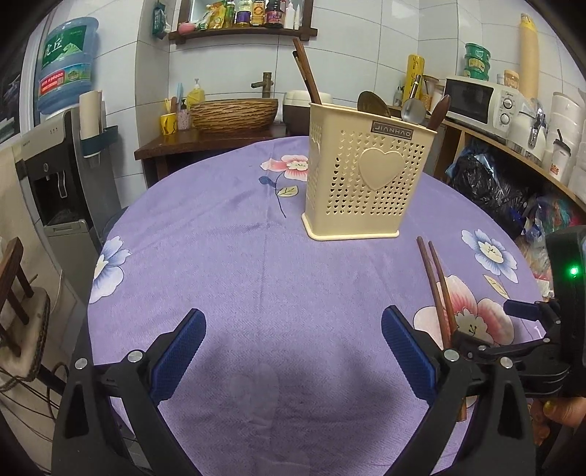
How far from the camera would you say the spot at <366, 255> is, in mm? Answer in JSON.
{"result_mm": 256}
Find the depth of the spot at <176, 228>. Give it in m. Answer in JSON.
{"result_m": 0.265}
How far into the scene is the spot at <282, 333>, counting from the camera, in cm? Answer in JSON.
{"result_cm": 17.1}
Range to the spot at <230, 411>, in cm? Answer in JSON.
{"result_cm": 11.6}
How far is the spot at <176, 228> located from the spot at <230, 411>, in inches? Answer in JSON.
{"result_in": 9.0}
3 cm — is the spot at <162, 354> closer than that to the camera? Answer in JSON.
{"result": false}
